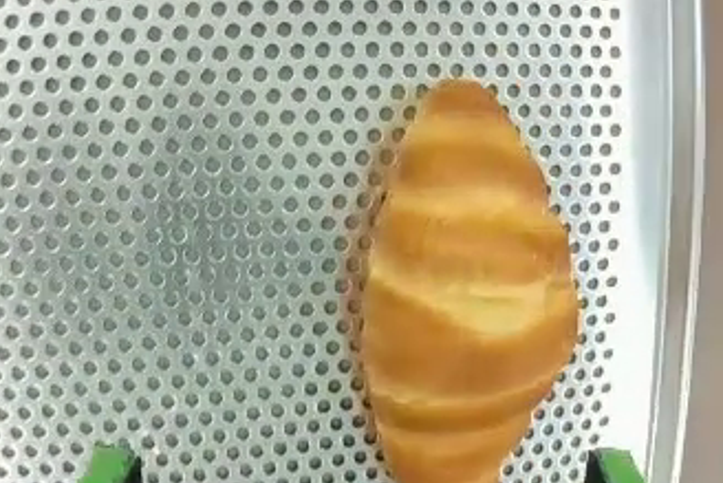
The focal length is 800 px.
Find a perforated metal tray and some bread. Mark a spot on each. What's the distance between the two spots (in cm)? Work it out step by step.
Perforated metal tray: pixel (16, 164), depth ≈ 23.4 cm
Bread: pixel (472, 294), depth ≈ 22.2 cm
Gap across the image ≈ 14.5 cm
Depth gap = 23.4 - 22.2 = 1.2 cm
Total distance = sqrt(gap across the image^2 + depth gap^2) = sqrt(14.5^2 + 1.2^2) = 14.5 cm
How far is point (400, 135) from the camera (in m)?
0.260
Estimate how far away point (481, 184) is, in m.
0.227
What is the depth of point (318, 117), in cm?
25.2
